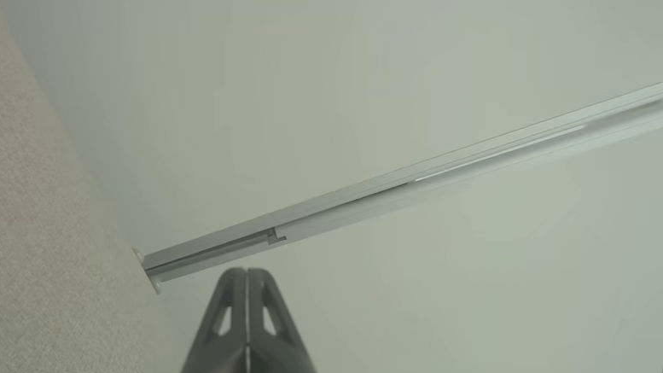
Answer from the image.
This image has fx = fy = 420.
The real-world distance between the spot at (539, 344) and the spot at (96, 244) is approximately 41.5 inches.
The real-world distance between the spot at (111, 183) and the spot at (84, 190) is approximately 13.2 inches.
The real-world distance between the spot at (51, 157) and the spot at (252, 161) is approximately 16.2 inches.
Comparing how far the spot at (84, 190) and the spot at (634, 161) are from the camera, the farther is the spot at (634, 161).
